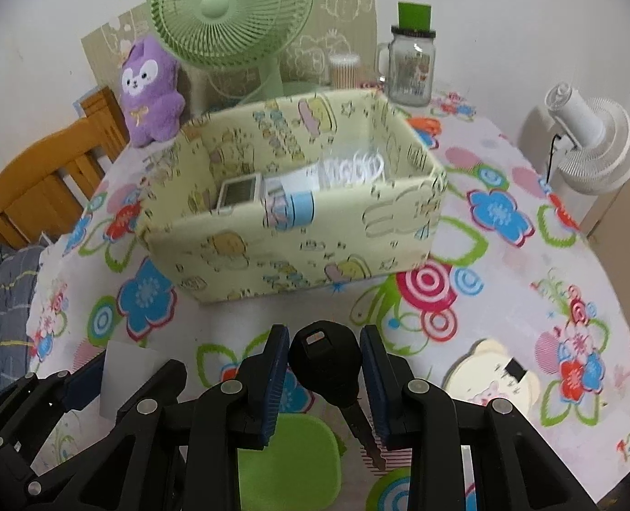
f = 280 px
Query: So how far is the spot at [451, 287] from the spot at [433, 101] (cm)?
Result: 39.0
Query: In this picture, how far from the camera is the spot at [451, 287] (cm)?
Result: 21.2
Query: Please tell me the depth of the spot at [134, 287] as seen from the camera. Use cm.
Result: 24.9
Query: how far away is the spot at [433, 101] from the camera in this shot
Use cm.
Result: 42.5
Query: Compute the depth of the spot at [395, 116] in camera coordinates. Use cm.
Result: 20.0
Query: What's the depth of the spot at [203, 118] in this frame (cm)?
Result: 23.7
